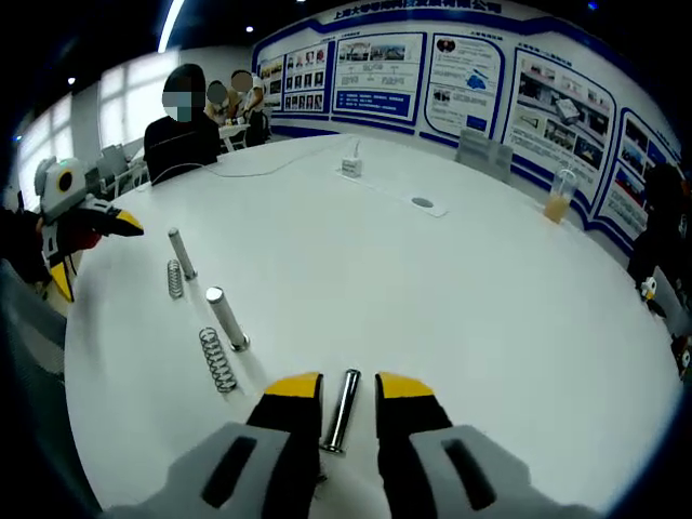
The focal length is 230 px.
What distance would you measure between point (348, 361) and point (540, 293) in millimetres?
268

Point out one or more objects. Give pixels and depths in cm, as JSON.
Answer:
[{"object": "short grey metal pin", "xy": [338, 411], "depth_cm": 11.9}]

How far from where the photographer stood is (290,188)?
389mm

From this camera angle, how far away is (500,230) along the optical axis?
0.347 m

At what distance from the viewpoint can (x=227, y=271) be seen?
0.214m

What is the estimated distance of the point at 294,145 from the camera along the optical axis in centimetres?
71.5

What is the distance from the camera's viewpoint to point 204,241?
250 mm

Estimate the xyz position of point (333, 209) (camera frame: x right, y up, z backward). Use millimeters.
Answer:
(-24, 86, -332)

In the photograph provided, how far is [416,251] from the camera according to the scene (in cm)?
26.7

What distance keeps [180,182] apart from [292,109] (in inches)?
127.55

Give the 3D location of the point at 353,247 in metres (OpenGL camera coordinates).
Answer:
(0.004, 0.023, -0.262)

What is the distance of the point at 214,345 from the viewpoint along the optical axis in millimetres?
147

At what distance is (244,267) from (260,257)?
21 millimetres

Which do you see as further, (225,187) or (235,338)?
(225,187)

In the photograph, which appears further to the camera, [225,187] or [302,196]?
[225,187]

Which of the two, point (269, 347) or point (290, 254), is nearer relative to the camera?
point (269, 347)

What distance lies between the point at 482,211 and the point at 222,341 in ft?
1.585

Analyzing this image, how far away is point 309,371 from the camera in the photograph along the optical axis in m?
0.146
